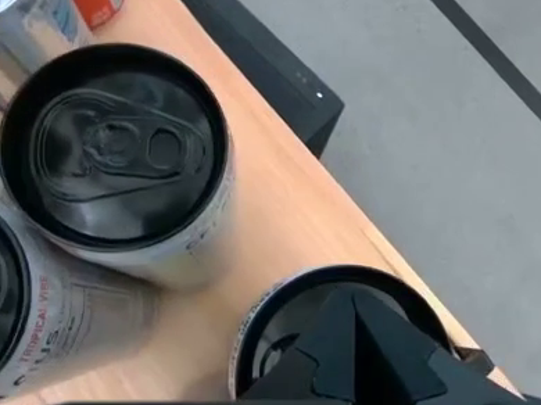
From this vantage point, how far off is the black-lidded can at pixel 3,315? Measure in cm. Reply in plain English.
Relative to the camera, the black-lidded can at pixel 3,315 sits at a depth of 10.3 cm.

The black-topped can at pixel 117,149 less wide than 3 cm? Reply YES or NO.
NO

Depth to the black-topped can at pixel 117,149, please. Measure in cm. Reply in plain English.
The depth of the black-topped can at pixel 117,149 is 11.4 cm.

